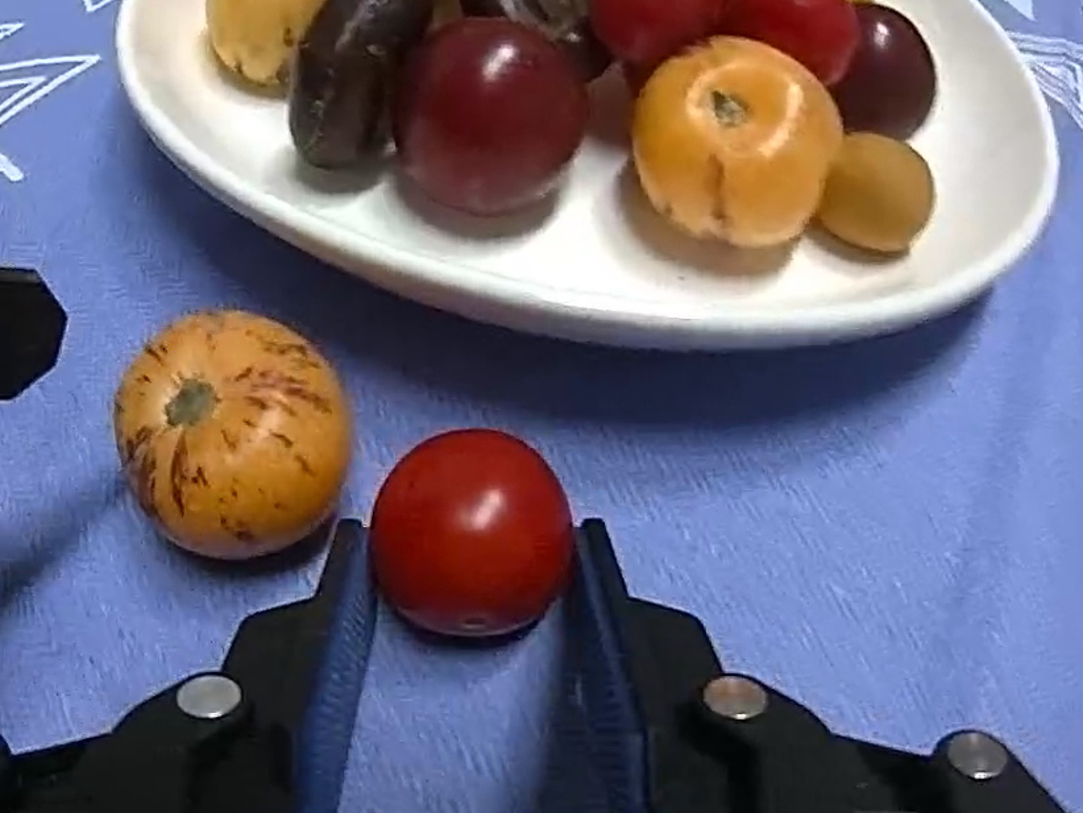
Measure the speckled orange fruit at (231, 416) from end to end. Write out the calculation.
Physical size ≈ 4.0 cm
Opposite edges: (205, 312), (266, 557)
Size in the image = sqrt((266 - 205)^2 + (557 - 312)^2) = 252 px
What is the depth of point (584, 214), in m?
0.18
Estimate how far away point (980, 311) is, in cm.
17.4
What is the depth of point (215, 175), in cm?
13.7
